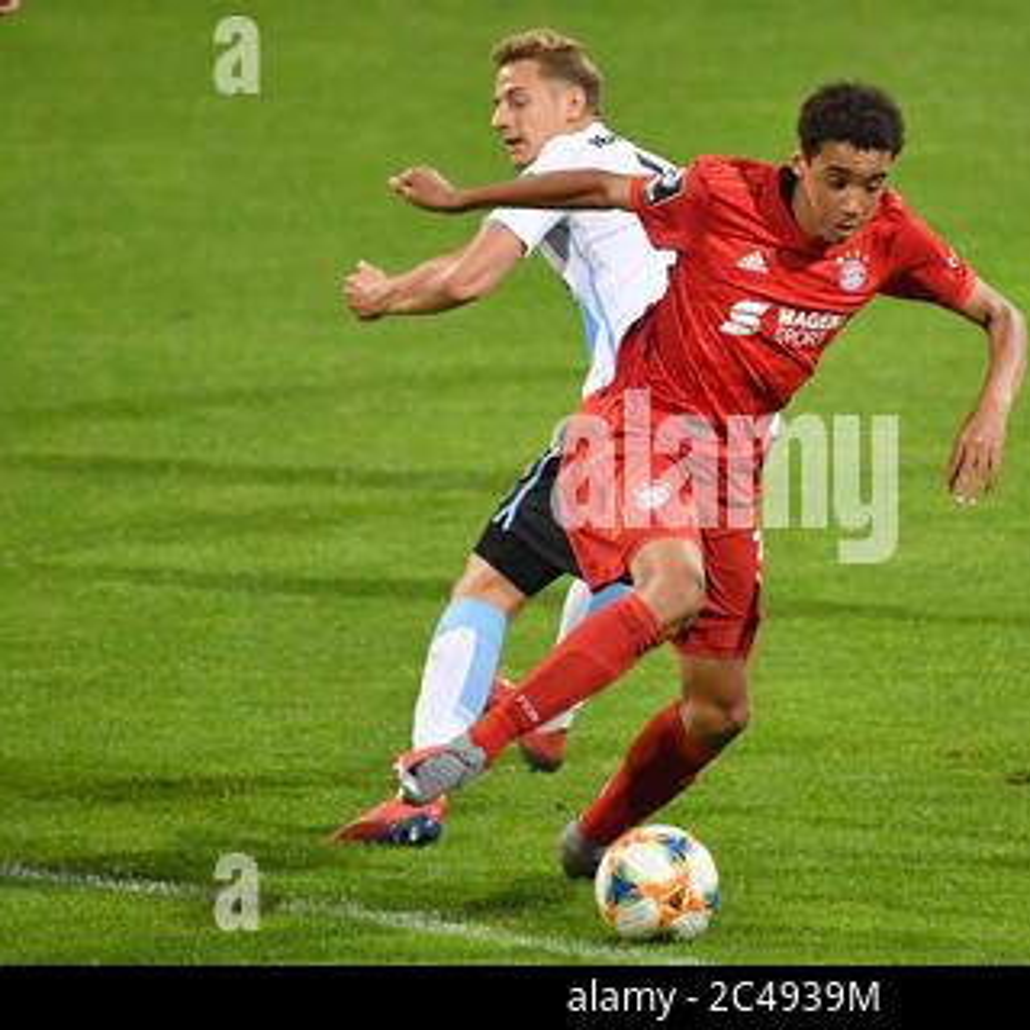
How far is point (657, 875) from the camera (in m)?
10.102
